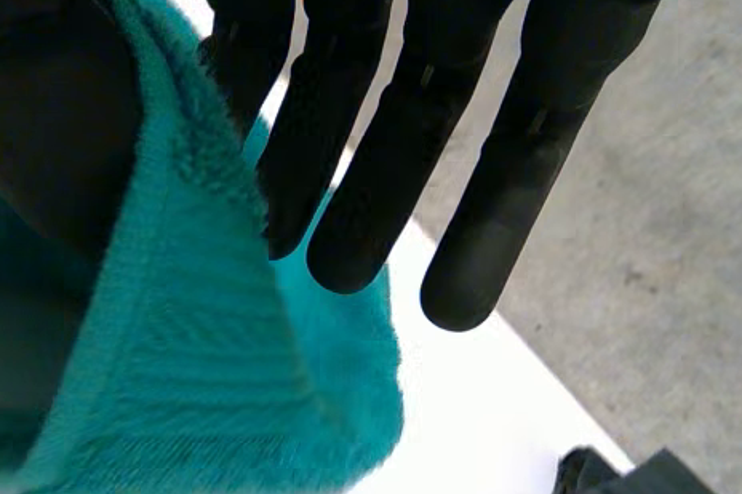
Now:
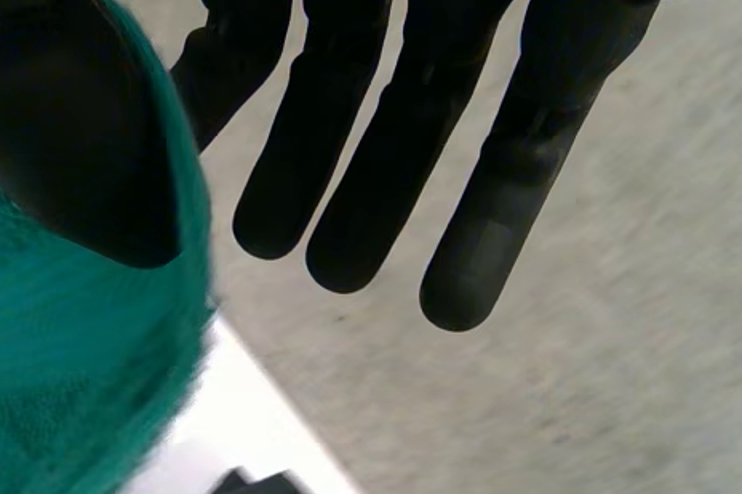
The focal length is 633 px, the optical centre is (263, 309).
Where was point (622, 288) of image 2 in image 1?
out of view
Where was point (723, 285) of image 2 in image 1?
out of view
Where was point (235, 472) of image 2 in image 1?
[587, 453]
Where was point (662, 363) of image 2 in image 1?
out of view
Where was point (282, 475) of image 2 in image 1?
[667, 454]
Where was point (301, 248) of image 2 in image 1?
[578, 195]
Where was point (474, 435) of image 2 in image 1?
out of view
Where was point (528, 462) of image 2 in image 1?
out of view
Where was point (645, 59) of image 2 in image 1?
out of view
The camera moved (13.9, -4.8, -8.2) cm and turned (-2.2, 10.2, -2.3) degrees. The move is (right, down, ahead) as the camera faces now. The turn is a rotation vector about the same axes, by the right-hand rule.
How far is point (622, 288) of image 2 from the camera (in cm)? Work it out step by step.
Same point in image 1: out of view, so can't triangulate
Depth ~ 58.7 cm
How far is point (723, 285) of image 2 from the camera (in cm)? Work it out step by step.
Same point in image 1: out of view, so can't triangulate
Depth ~ 56.3 cm
